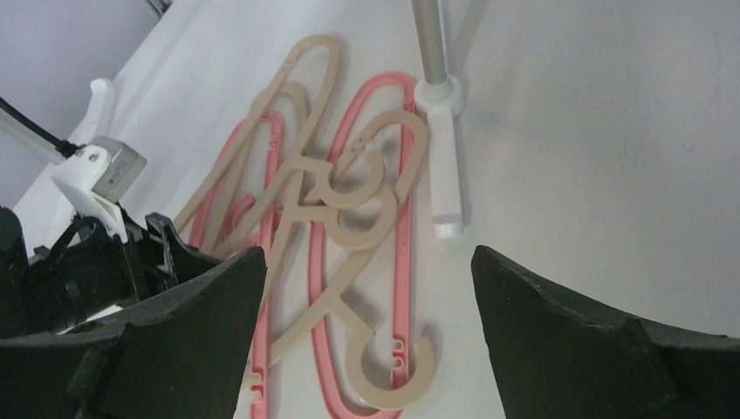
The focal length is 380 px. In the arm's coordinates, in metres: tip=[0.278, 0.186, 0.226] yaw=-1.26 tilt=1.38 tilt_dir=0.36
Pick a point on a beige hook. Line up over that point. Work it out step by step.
Beige hook: pixel (384, 400)
Spot straight below the gripper: (429, 336)
Offset right in the picture ≈ -0.040 m
Offset up in the picture ≈ -0.050 m
Picture right, in the arm's axes = (cos(yaw), sin(yaw)) = (cos(-1.26), sin(-1.26)) = (0.306, -0.952)
Picture up, in the arm's axes = (-sin(yaw), cos(yaw)) = (0.952, 0.306)
Move = offset right × picture right + offset up × picture up = -0.040 × (0.306, -0.952) + (-0.050) × (0.952, 0.306) = (-0.060, 0.023) m
New position = tip + move = (0.278, 0.186) + (-0.060, 0.023) = (0.218, 0.209) m
Distance to move = √((-0.060)² + 0.023²) = 0.064 m
Lined up before the move (within 0.02 m)? 0.064 ≥ 0.02, so no
